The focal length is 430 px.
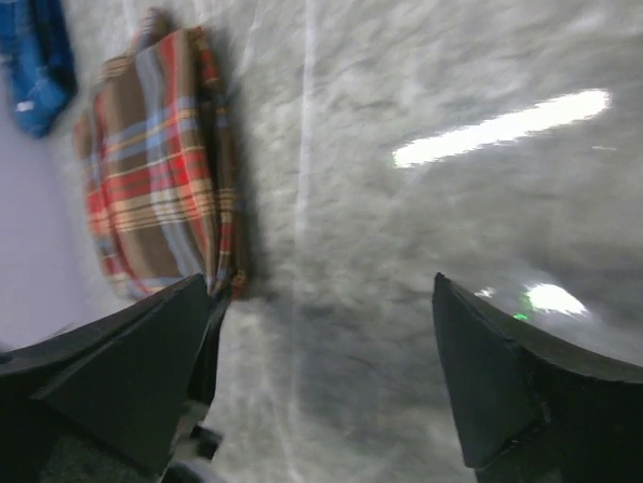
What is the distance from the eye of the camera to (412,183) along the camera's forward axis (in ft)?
0.625

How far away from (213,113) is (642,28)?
0.232 metres

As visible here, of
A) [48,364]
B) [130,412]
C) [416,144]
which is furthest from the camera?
[416,144]

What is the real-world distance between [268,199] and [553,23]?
18.7cm

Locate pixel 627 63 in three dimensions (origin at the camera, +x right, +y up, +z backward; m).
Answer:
(0.092, 0.054, -0.123)

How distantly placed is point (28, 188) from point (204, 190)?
634mm

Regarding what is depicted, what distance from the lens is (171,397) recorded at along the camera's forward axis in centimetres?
12.0

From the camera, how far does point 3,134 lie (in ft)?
2.364

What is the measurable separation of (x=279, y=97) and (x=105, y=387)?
7.87 inches

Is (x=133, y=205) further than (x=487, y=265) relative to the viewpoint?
Yes

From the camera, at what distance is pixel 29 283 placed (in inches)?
28.71

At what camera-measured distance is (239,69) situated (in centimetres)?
27.5

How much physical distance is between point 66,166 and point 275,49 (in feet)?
1.944

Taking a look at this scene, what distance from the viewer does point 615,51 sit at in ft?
0.409

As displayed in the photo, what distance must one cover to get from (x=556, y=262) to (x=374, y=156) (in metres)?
0.094

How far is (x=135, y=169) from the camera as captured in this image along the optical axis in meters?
0.319

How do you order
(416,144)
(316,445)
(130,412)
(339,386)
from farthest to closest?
(316,445), (339,386), (416,144), (130,412)

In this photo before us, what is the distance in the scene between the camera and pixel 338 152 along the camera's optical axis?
222 mm

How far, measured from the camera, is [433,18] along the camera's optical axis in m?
0.167

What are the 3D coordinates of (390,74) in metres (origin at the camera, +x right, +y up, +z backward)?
(0.031, 0.075, -0.188)

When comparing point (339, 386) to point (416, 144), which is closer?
point (416, 144)

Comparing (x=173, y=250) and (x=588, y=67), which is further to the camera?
(x=173, y=250)

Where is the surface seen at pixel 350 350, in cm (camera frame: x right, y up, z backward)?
(1.7, -6.3, -24.6)
